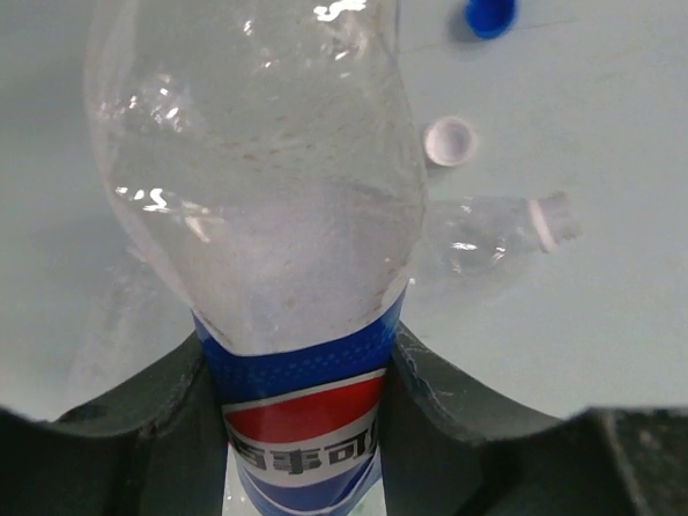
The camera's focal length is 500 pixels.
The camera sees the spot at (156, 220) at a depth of 0.074 metres.
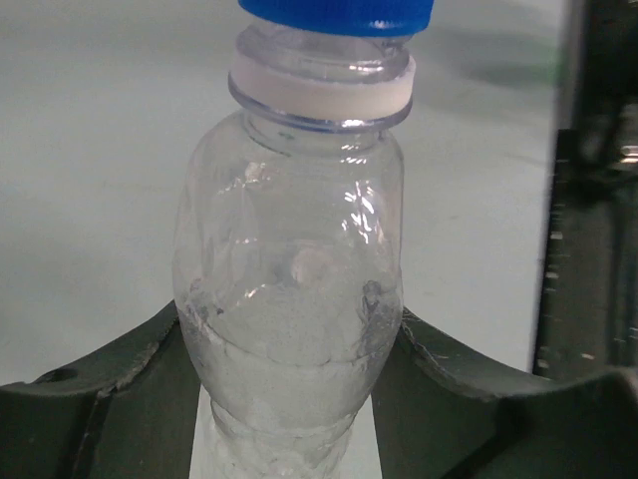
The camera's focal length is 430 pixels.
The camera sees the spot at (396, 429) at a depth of 0.100 metres.
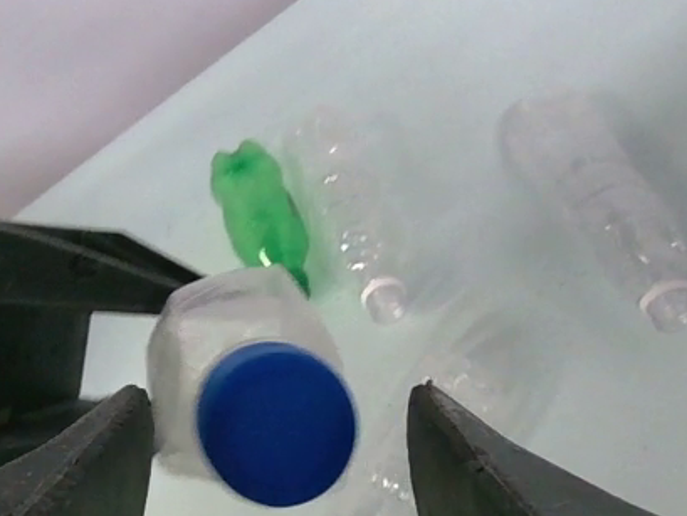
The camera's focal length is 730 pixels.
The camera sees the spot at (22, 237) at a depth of 0.191 metres.
